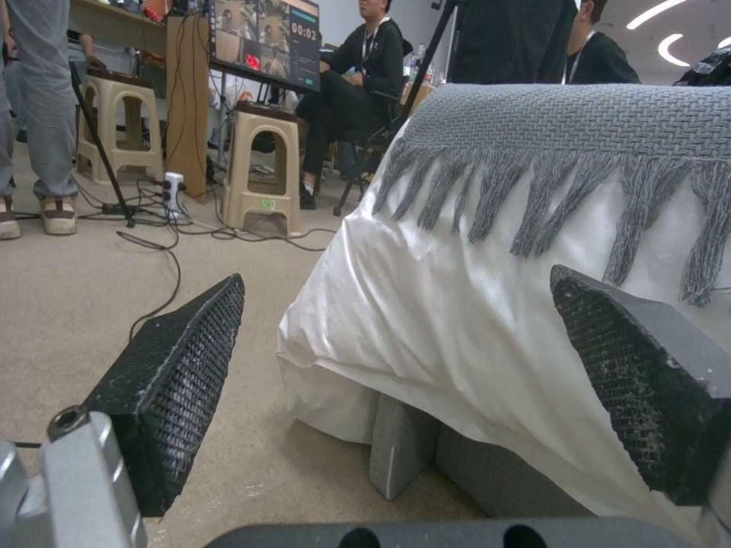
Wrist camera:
Compared to the grey fringed throw at (563, 129), how much farther from the lens is point (290, 194)? [feet]
6.3 feet
How far does point (241, 36) lie from the point of view of this shot? [feet]
7.3 feet
closer to camera: point (301, 46) or point (330, 91)?
point (301, 46)
How far back from the lens is point (43, 288)? [feet]
3.7 feet
